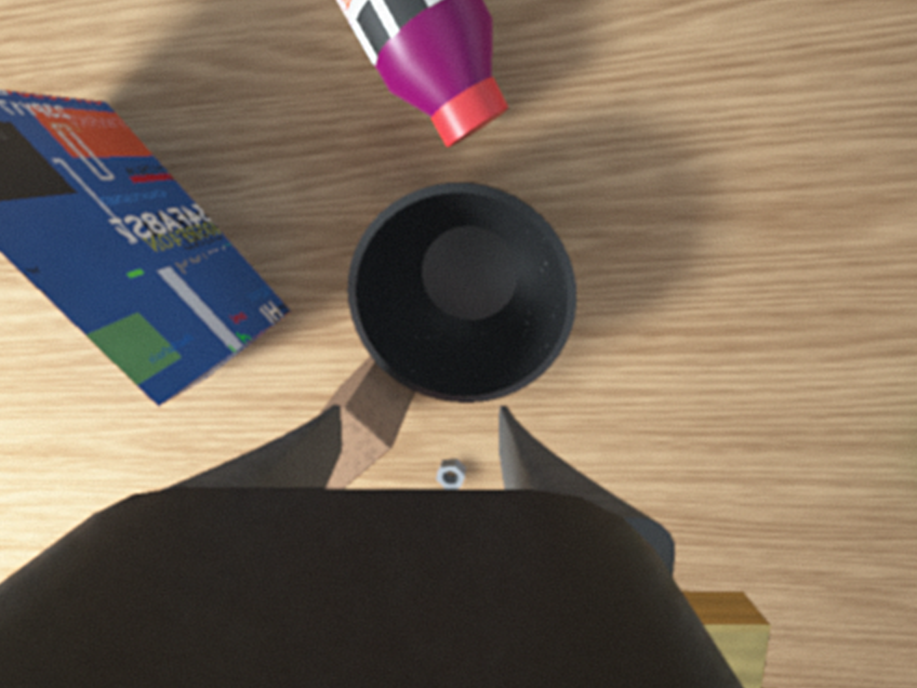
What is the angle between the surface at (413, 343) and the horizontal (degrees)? 67 degrees.
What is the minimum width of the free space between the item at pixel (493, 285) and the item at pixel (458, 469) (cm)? 7.4 cm.
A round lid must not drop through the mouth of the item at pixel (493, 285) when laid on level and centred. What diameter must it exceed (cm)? 9.2 cm.
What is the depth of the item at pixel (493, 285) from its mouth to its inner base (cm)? 4.7 cm.
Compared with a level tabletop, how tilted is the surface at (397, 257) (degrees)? 55 degrees.
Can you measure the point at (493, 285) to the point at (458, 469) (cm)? 11.8 cm.
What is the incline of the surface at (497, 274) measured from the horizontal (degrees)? 0 degrees.
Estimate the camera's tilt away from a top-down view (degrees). 25 degrees.
